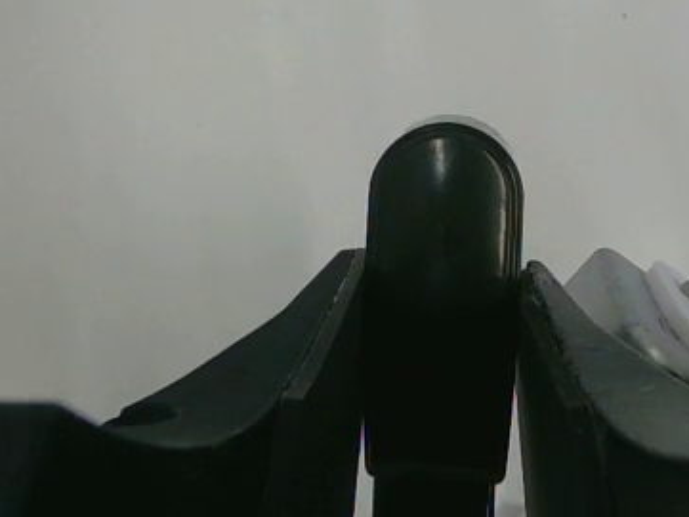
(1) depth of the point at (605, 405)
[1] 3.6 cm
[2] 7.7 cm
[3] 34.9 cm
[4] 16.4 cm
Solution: [2]
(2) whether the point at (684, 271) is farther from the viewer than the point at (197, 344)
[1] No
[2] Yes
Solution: [2]
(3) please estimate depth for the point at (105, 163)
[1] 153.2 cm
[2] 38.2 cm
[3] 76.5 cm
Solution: [2]
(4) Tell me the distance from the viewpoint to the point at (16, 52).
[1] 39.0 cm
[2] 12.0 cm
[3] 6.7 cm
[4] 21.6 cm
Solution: [1]
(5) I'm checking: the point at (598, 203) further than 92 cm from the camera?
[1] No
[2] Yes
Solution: [1]
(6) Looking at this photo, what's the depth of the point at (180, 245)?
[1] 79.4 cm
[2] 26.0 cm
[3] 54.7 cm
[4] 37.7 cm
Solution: [4]
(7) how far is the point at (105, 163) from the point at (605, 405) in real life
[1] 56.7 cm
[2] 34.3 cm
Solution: [2]
